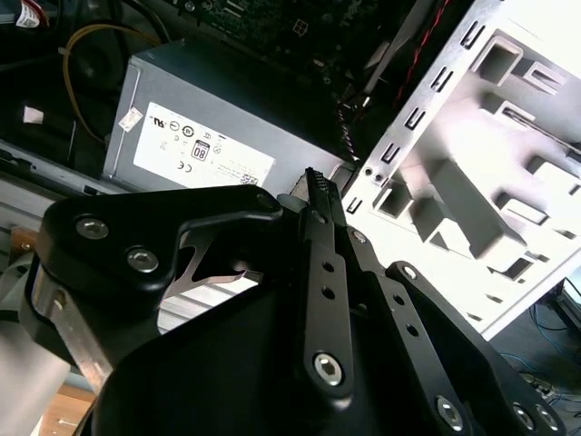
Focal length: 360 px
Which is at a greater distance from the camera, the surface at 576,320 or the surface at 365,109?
The surface at 576,320
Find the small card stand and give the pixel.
No small card stand visible
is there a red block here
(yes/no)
No
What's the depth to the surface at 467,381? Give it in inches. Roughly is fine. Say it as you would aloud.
Four inches
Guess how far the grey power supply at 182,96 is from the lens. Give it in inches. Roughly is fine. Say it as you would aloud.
Eight inches
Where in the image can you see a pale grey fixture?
490,209
